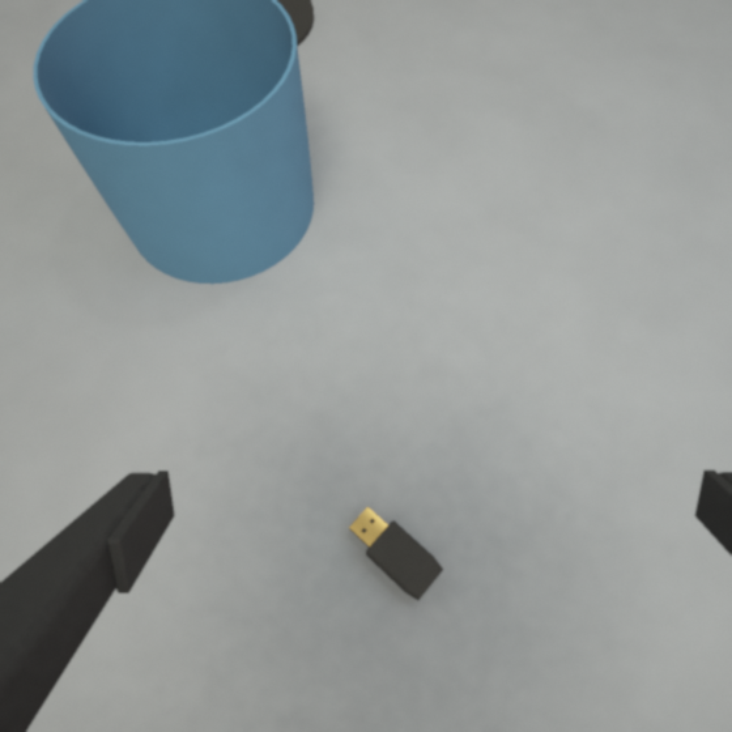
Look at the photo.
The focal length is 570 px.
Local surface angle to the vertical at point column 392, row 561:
89°
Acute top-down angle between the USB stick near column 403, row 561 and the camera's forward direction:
46°
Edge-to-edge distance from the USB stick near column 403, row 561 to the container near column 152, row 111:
13.9 cm
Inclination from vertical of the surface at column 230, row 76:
1°
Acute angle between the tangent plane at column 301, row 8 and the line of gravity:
90°
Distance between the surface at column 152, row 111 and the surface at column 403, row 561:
27.1 cm
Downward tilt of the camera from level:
64°
